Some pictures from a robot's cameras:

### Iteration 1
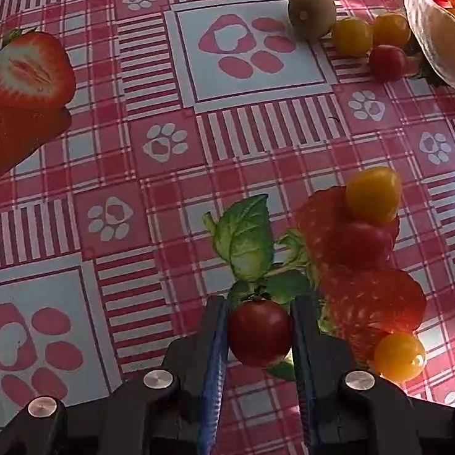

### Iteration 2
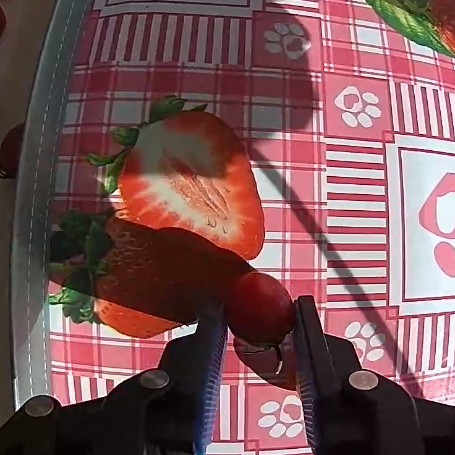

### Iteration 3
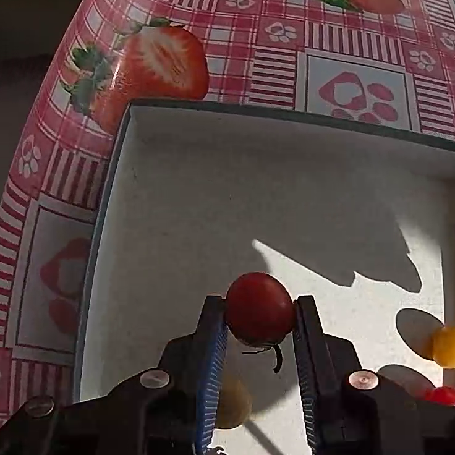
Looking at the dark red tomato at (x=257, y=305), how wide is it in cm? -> 2.1 cm.
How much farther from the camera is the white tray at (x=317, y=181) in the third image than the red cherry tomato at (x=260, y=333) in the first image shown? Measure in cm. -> 7.9 cm.
